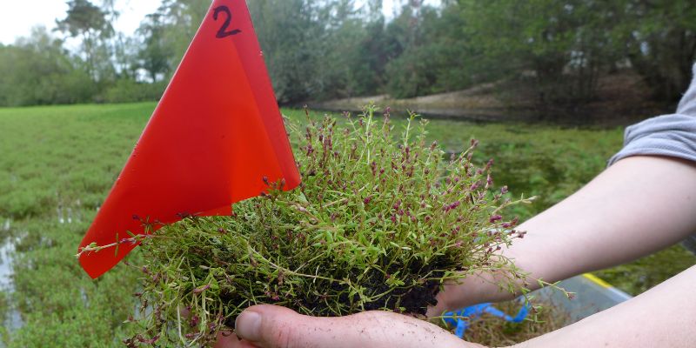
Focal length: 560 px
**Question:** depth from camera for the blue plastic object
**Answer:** Roughly 91.3 centimeters

